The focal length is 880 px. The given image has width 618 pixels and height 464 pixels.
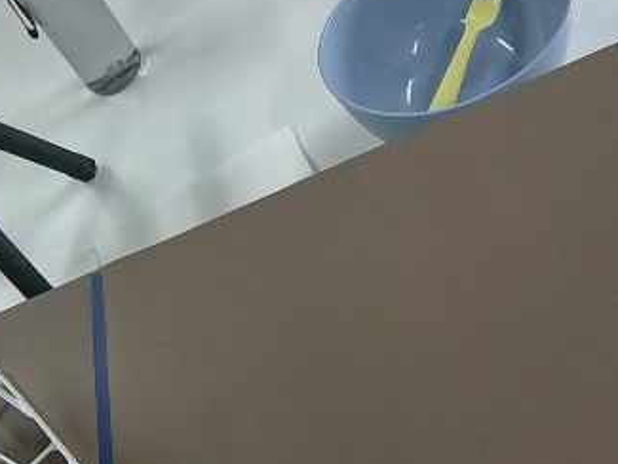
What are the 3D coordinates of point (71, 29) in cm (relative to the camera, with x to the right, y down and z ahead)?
(-23.8, -20.2, 89.9)

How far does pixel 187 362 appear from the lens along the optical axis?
563mm

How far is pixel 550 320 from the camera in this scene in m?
0.485

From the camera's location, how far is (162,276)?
0.616 metres

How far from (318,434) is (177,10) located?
2.119 ft

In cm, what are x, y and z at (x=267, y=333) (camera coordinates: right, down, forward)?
(-2.6, 6.4, 55.3)

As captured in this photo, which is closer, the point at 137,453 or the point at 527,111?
the point at 137,453

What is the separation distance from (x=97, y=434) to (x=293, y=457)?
0.140 m

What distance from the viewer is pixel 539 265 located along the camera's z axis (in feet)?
1.670

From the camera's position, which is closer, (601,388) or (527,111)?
(601,388)

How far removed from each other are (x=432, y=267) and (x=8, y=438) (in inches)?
11.65

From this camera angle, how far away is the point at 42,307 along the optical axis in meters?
0.644

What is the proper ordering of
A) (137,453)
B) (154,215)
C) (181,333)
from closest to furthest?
(137,453)
(181,333)
(154,215)

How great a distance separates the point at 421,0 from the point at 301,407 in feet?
1.275

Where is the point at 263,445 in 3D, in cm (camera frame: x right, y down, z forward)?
(-2.6, 12.4, 50.5)

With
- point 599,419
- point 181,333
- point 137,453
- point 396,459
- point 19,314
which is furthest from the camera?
point 19,314

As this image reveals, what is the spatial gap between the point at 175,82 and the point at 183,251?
352mm

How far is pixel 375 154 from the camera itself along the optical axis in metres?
0.608

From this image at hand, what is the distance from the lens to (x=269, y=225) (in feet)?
1.993

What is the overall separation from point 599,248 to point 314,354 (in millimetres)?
176

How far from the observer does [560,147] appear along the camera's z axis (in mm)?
554

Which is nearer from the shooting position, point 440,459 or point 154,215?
point 440,459

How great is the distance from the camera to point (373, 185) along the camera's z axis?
593 mm
